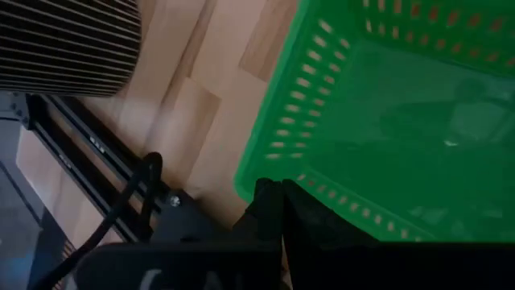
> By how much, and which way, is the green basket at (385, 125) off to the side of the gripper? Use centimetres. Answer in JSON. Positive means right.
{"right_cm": 6.3}
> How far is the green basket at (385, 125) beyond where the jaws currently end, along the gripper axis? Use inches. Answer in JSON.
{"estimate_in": 2.0}
